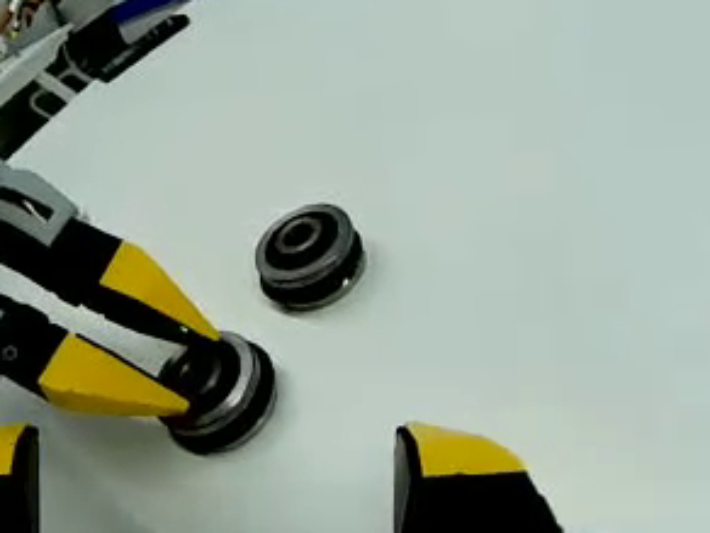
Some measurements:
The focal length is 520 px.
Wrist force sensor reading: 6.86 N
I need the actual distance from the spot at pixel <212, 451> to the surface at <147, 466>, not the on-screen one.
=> Best guess: 0.030 m.
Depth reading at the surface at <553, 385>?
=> About 0.145 m from the camera.
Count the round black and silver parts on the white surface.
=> There are two round black and silver parts.
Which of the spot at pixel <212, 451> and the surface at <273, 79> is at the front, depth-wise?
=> The nearer one is the spot at pixel <212, 451>.
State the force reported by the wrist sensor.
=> The wrist force sensor reads 6.86 N.
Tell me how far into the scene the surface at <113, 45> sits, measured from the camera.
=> I'd estimate 2.031 m.
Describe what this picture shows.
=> Black gripper fingers with yellow tips are seen over a white surface, with one pair at a round black and silver part while a similar part sits nearby.
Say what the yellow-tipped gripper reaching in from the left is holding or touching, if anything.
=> It is touching a round black and silver metal part.
